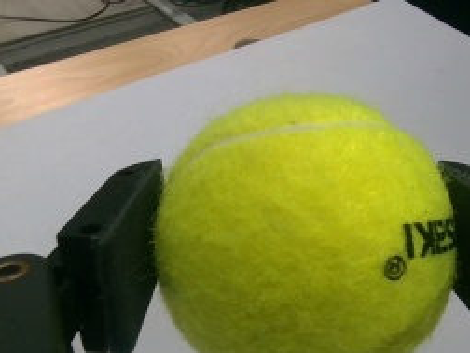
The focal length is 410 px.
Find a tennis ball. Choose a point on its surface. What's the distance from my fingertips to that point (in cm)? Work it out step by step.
Where the fingertips would meet: at (290, 206), depth: about 10.8 cm
Tennis ball: at (306, 253), depth: about 7.5 cm
Forward = object depth - fingertip depth = 7.5 - 10.8 = -3.3 cm
Right of the fingertips: about 0.2 cm
Down from the fingertips: about 1.0 cm
Total distance = sqrt(forward^2 + right^2 + down^2) = sqrt((-3.3)^2 + 0.2^2 + 1.0^2) = 3.5 cm
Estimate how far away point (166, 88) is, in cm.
37.8
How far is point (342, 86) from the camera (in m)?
0.418
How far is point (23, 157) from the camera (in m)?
0.304
